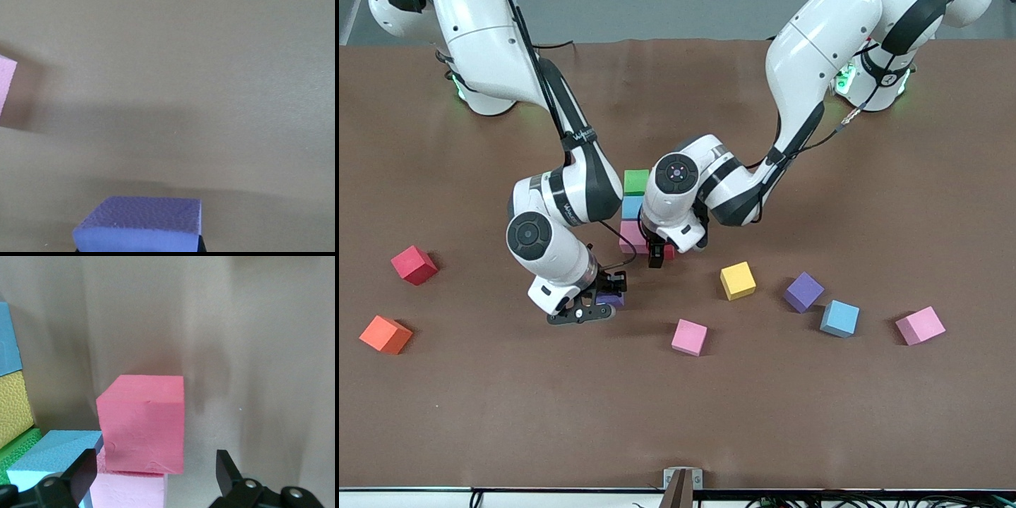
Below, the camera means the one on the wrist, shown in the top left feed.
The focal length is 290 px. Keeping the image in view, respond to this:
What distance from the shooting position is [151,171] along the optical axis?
238 mm

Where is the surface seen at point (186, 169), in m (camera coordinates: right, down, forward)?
(0.015, 0.036, 0.234)

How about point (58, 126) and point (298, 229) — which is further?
point (58, 126)

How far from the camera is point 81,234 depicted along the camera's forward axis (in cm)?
12.8

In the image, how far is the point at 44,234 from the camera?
0.254 metres

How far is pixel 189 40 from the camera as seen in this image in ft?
0.747

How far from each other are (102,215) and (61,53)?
0.156 metres

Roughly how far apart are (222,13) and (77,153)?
0.162 m

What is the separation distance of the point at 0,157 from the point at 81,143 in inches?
3.16

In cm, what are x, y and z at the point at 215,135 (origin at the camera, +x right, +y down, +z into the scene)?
(3.8, 0.8, 22.9)

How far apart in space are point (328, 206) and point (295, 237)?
36 mm

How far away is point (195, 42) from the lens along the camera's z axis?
227 mm

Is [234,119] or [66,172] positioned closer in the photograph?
[234,119]

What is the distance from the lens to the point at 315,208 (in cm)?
22.2

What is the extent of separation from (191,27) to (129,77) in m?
0.062

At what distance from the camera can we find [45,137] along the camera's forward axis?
0.248m

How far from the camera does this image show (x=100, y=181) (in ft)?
0.799

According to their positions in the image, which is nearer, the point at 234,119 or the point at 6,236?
the point at 234,119

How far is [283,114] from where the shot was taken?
8.72 inches

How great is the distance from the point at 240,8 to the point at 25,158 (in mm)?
216

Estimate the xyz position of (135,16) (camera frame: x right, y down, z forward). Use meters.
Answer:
(-0.025, -0.086, 0.232)
